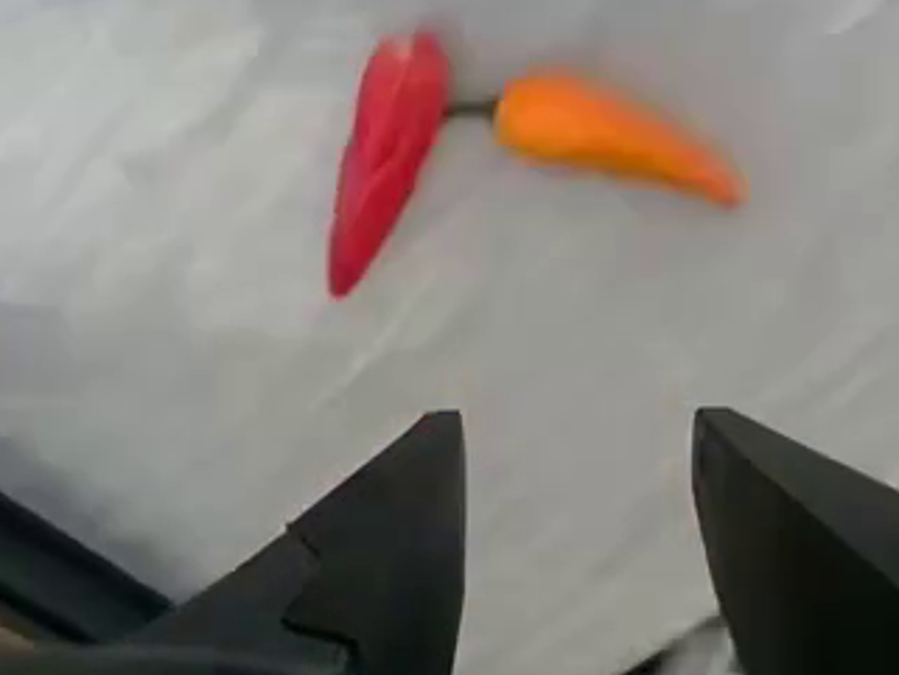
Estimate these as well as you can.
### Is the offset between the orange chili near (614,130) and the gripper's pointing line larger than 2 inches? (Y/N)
N.

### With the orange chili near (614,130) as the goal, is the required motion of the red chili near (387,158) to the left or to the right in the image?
Right.

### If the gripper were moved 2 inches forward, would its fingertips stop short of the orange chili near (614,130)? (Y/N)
Y.

